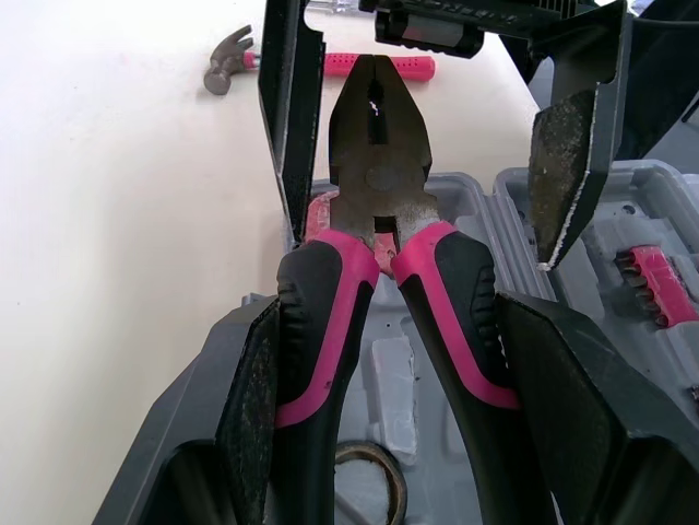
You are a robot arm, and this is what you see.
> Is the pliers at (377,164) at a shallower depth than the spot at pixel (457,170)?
yes
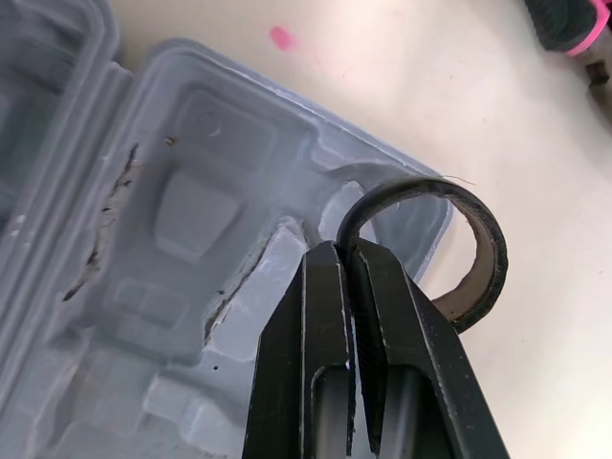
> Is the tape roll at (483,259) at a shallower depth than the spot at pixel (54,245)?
yes
